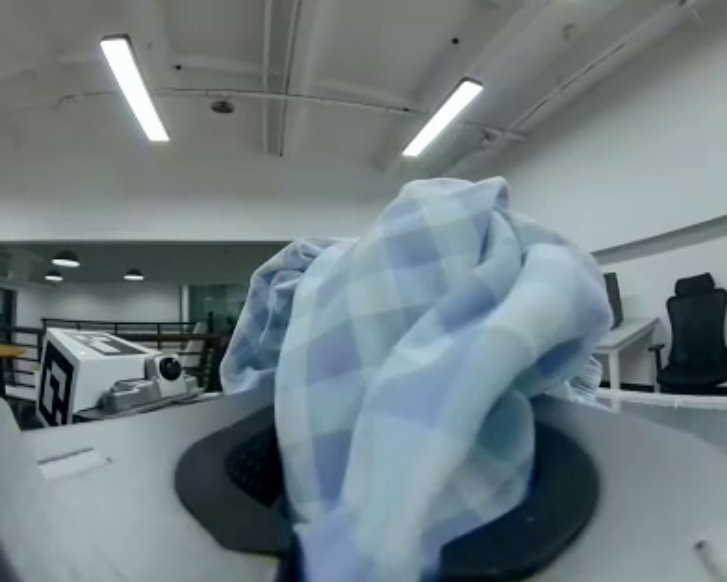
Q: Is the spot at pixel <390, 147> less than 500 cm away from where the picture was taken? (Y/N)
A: Y.
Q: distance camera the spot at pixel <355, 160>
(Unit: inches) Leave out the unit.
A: 150.3
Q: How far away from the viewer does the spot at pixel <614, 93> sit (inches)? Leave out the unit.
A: 62.5
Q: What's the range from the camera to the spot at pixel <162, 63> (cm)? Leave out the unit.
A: 181.5
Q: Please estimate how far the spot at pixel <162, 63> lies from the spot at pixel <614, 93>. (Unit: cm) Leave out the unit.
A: 438.2
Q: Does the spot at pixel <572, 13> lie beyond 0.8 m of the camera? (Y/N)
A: Y.
